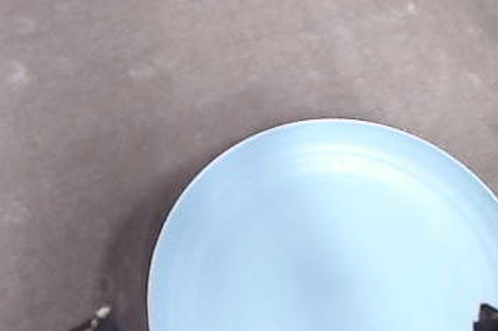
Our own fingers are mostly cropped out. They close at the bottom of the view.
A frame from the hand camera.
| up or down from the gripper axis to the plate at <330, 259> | down |
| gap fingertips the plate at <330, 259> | 22.7 centimetres |
